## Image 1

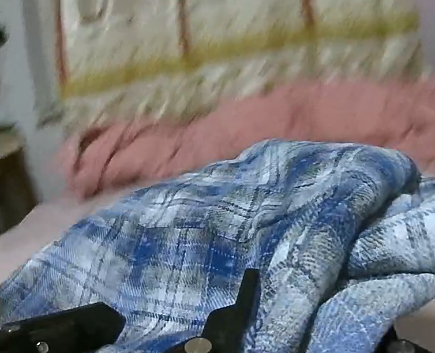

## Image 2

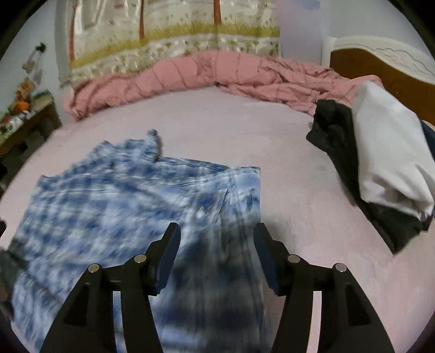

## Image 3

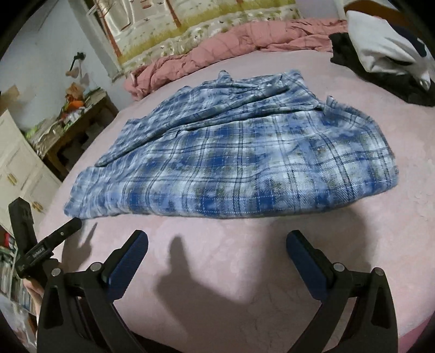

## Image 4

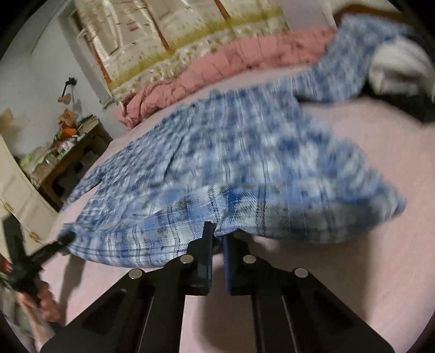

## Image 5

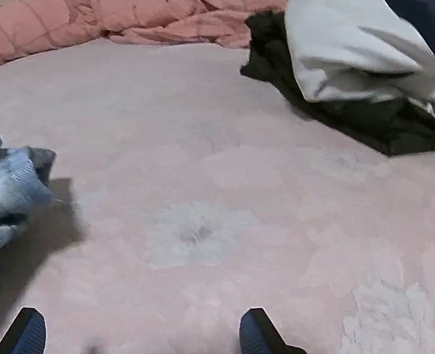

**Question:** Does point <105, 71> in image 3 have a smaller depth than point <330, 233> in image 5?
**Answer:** Nope

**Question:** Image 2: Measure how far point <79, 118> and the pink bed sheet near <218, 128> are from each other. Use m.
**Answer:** 0.89 m

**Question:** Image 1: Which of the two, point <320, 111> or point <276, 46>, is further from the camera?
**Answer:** Point <276, 46>

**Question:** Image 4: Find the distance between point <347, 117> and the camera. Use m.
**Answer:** 0.18 m

